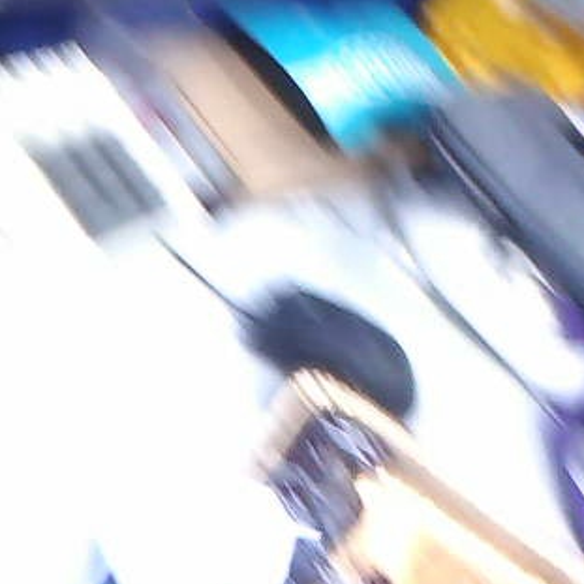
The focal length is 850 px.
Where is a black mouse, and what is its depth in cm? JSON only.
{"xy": [303, 329], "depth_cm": 49.0}
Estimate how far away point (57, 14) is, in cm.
55.7
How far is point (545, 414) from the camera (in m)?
0.568
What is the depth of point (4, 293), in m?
0.423
